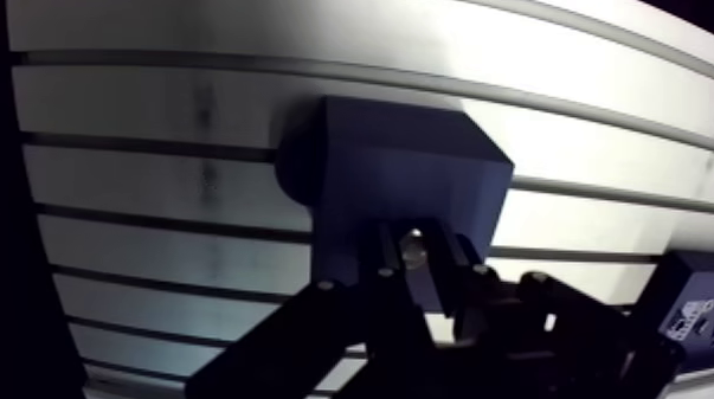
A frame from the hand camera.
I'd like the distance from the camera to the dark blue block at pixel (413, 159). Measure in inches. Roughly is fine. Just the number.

7

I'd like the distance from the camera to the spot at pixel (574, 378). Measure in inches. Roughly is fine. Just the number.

3

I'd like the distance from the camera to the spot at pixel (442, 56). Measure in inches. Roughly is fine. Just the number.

9

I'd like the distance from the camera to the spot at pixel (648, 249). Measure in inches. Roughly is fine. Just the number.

12

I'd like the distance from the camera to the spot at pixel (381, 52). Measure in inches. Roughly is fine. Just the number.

9

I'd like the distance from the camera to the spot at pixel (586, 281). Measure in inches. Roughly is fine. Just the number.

12

